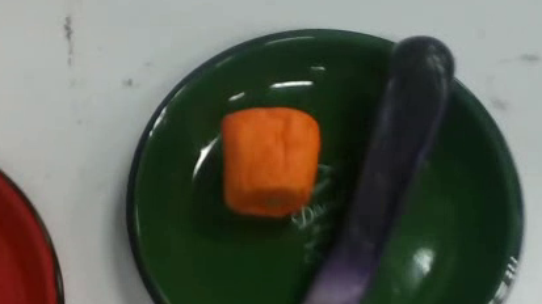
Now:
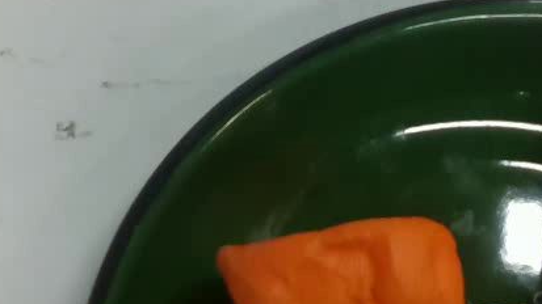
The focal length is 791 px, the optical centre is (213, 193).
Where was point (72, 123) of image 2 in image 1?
[130, 80]
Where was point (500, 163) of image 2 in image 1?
[324, 103]
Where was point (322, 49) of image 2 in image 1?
[246, 46]
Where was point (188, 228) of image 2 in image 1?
[183, 118]
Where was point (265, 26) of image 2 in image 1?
[224, 42]
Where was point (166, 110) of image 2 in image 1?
[175, 77]
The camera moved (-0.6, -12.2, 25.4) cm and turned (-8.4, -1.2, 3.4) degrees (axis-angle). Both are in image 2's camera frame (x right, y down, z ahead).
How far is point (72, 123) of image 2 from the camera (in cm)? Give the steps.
Match in image 1: (130, 80)
Lens distortion: small
Corrected for the turn = (130, 80) rotated by (8.4, 1.2, -3.4) degrees = (134, -36)
Parallax in y = -36 - 123 = -159 px
Pixels from centre = -36 - 193 = -229 px
Depth = (focal length * move down - pixels from centre * move ahead) / parallax = (791 * (-12.2) - (-229) * 25.4) / (-159) = (-9650.2 - (-5816.6)) / (-159) = -3833.6 / (-159) = 24.1 cm
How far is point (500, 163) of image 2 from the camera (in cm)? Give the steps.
Match in image 1: (324, 103)
Lens distortion: small
Corrected for the turn = (324, 103) rotated by (8.4, 1.2, -3.4) degrees = (335, -25)
Parallax in y = -25 - 163 = -188 px
Pixels from centre = -25 - 193 = -218 px
Depth = (focal length * move down - pixels from centre * move ahead) / parallax = (791 * (-12.2) - (-218) * 25.4) / (-188) = (-9650.2 - (-5537.2)) / (-188) = -4113 / (-188) = 21.9 cm
